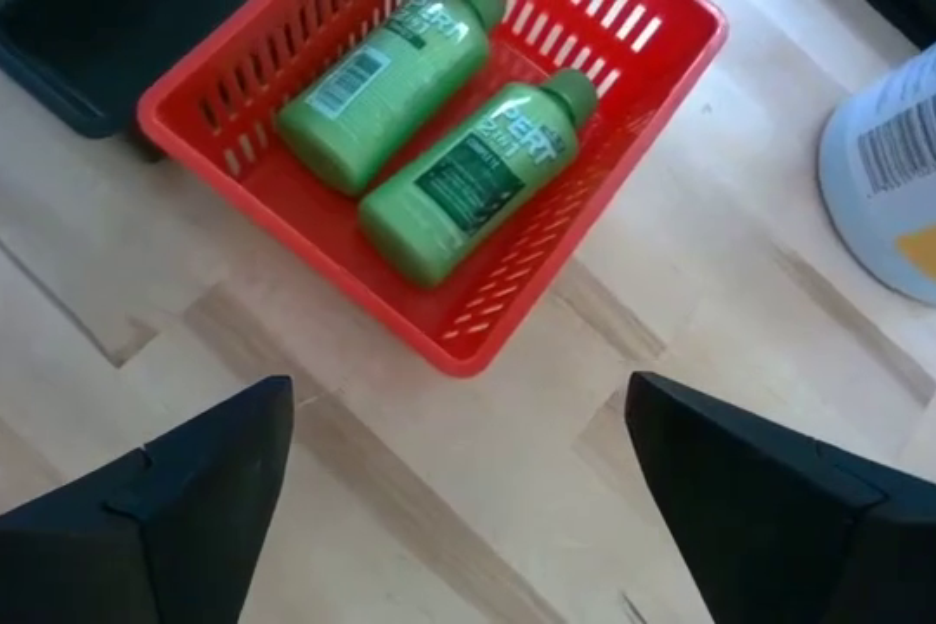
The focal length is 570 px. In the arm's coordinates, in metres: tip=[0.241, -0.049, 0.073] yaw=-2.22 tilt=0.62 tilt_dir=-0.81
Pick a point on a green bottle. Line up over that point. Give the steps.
Green bottle: pixel (351, 120)
Where the gripper would land: (420, 428)
Offset right in the picture ~ -0.026 m
Offset up in the picture ~ 0.096 m
Picture right, in the arm's axes = (cos(yaw), sin(yaw)) = (cos(-2.22), sin(-2.22)) = (-0.605, -0.797)
Picture up, in the arm's axes = (-sin(yaw), cos(yaw)) = (0.797, -0.605)
Move = offset right * picture right + offset up * picture up = -0.026 * (-0.605, -0.797) + 0.096 * (0.797, -0.605) = (0.092, -0.037) m
Target = tip + move = (0.241, -0.049) + (0.092, -0.037) = (0.333, -0.086) m
Distance to move = sqrt(0.092**2 + (-0.037)**2) = 0.099 m
Lined up to begin with (within 0.02 m)? 0.099 >= 0.02, so no
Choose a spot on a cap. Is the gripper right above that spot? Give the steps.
Cap: pixel (571, 85)
Where the gripper would land: (420, 428)
Offset right in the picture ~ 0.053 m
Offset up in the picture ~ 0.121 m
Picture right, in the arm's axes = (cos(yaw), sin(yaw)) = (cos(-2.22), sin(-2.22)) = (-0.605, -0.797)
Picture up, in the arm's axes = (-sin(yaw), cos(yaw)) = (0.797, -0.605)
Move = offset right * picture right + offset up * picture up = 0.053 * (-0.605, -0.797) + 0.121 * (0.797, -0.605) = (0.064, -0.115) m
Target = tip + move = (0.241, -0.049) + (0.064, -0.115) = (0.305, -0.164) m
Distance to move = sqrt(0.064**2 + (-0.115)**2) = 0.132 m
Lined up (within 0.02 m)? 0.132 >= 0.02, so no
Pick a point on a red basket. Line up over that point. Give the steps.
Red basket: pixel (643, 44)
Where the gripper would land: (420, 428)
Offset right in the picture ~ 0.078 m
Offset up in the picture ~ 0.134 m
Picture right, in the arm's axes = (cos(yaw), sin(yaw)) = (cos(-2.22), sin(-2.22)) = (-0.605, -0.797)
Picture up, in the arm's axes = (-sin(yaw), cos(yaw)) = (0.797, -0.605)
Move = offset right * picture right + offset up * picture up = 0.078 * (-0.605, -0.797) + 0.134 * (0.797, -0.605) = (0.060, -0.143) m
Target = tip + move = (0.241, -0.049) + (0.060, -0.143) = (0.301, -0.192) m
Distance to move = sqrt(0.060**2 + (-0.143)**2) = 0.155 m
Lined up to begin with (within 0.02 m)? 0.155 >= 0.02, so no
